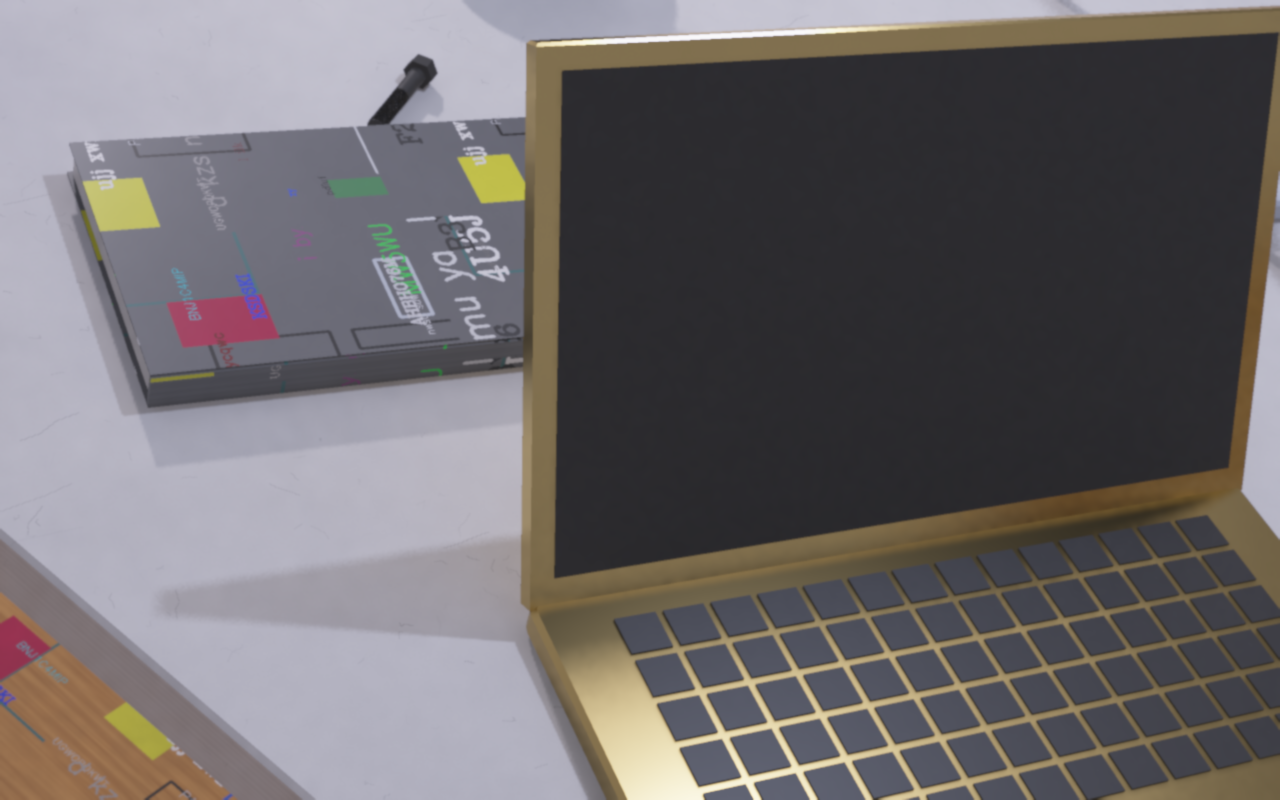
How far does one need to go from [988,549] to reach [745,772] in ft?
0.521

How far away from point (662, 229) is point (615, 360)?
4.7 centimetres

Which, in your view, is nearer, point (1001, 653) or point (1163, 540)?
point (1001, 653)

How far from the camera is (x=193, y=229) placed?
0.850 m

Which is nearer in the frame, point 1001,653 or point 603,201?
point 603,201

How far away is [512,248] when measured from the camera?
88.6cm

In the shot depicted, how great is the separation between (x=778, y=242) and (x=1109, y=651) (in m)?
0.198

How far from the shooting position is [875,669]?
2.505 feet

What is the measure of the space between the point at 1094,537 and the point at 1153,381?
65mm

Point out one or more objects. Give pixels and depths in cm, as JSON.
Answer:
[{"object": "laptop", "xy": [904, 407], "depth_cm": 79.7}, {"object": "bolt", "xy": [406, 88], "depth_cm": 96.2}]

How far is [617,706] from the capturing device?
726mm

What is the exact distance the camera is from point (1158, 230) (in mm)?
827

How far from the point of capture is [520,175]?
92.4 centimetres

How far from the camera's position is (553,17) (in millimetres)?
1050

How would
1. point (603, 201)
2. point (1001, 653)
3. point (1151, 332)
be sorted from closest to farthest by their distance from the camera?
point (603, 201), point (1001, 653), point (1151, 332)

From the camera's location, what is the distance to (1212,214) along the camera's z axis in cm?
83.7

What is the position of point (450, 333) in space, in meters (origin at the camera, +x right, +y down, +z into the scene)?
(-0.073, -0.026, 0.839)

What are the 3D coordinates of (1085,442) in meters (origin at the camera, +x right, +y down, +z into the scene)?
(0.172, 0.016, 0.841)
